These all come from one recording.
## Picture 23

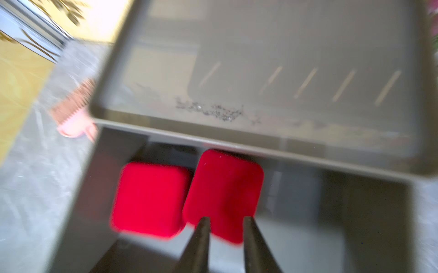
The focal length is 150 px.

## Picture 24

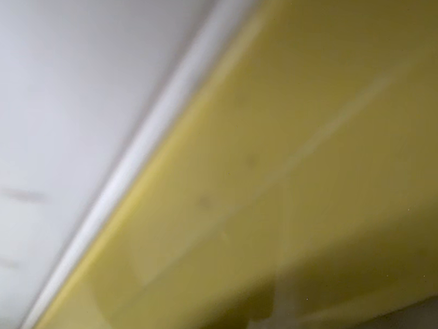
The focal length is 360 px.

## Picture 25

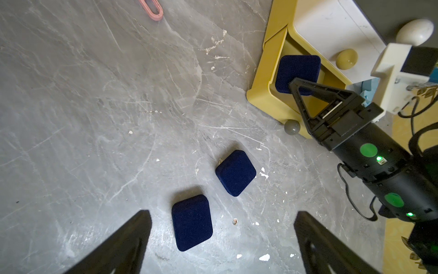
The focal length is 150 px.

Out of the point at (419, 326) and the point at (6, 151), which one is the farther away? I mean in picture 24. The point at (419, 326)
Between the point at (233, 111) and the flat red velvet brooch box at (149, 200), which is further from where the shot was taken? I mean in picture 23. The flat red velvet brooch box at (149, 200)
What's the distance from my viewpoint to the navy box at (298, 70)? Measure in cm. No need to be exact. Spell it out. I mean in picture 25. Twenty-five centimetres
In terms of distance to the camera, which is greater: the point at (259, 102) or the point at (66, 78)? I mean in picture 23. The point at (66, 78)
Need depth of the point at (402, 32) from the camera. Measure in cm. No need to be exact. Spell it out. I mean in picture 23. Nine centimetres
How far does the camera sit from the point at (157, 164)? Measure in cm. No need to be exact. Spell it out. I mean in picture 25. Twenty-two centimetres
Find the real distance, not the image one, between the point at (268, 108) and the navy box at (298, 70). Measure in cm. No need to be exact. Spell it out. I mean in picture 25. Seven centimetres
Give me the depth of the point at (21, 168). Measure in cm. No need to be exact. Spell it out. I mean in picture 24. Four centimetres
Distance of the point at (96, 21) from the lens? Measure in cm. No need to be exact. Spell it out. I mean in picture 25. Twenty centimetres
